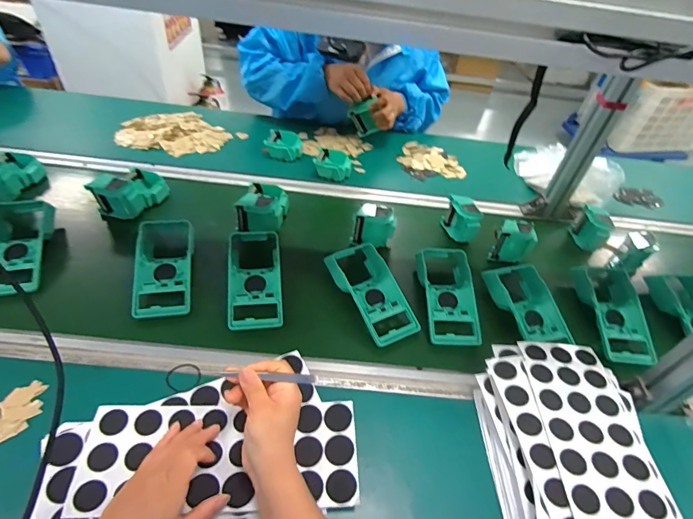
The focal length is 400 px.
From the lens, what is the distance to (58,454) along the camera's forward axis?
43.6cm

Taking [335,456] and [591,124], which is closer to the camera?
[335,456]

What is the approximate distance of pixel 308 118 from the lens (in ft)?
3.656

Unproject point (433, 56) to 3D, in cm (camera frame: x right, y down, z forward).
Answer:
(23.3, -54.2, 107.3)

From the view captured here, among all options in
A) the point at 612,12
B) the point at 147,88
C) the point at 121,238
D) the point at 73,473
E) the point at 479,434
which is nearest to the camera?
the point at 612,12

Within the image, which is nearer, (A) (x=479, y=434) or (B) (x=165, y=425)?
(B) (x=165, y=425)

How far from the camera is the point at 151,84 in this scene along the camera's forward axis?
204.2 centimetres

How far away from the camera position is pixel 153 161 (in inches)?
35.47

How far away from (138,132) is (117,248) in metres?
0.389

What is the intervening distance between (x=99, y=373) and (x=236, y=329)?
0.181m

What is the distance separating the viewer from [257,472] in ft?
1.307

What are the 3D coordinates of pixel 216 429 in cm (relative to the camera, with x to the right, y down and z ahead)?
(-15.3, 20.0, 47.3)

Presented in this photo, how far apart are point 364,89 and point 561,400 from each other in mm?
767

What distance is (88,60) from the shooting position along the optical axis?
1987 millimetres

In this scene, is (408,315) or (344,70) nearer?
(408,315)

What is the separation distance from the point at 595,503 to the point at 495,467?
0.110 meters

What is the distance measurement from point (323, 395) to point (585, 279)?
518 millimetres

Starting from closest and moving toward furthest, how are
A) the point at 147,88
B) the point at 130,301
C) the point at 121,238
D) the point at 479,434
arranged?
the point at 479,434 < the point at 130,301 < the point at 121,238 < the point at 147,88

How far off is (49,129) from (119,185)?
0.419 metres

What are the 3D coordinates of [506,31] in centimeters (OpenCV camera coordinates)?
(11.1, -15.8, 27.9)

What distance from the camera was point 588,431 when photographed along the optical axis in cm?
49.0

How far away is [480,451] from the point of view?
1.765ft

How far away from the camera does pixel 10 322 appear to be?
0.573 metres
